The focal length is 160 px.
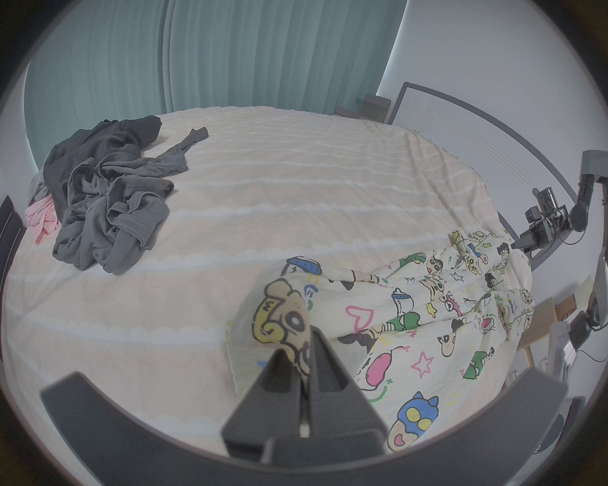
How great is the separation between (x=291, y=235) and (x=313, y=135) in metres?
0.49

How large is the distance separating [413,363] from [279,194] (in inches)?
10.75

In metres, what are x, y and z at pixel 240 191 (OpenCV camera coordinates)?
(-0.100, -0.081, 0.244)

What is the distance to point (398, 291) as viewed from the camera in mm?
130

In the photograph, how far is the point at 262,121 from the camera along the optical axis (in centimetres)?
55.1

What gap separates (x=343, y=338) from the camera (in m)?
0.10

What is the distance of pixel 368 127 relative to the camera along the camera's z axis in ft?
2.71

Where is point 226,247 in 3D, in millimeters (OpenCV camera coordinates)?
(-88, 6, 176)

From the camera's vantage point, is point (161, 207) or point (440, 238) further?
point (440, 238)

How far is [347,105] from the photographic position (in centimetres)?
126.4

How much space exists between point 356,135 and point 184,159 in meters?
0.70

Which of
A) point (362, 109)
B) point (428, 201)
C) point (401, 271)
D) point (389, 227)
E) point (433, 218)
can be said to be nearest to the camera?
point (401, 271)

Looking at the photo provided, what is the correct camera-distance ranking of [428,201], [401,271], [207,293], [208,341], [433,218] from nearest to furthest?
[208,341] < [207,293] < [401,271] < [433,218] < [428,201]

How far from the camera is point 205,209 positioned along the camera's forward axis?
20.7 centimetres

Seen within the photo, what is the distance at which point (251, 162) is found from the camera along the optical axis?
0.31 meters

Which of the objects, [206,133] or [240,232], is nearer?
[240,232]

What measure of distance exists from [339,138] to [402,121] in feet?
3.19

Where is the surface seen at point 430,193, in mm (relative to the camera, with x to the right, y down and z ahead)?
(370, -143, 392)

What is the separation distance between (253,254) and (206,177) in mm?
193

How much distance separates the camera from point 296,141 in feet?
1.44

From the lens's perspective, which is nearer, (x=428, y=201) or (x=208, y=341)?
(x=208, y=341)

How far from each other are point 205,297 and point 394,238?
0.26 m

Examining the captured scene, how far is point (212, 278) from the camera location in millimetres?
151
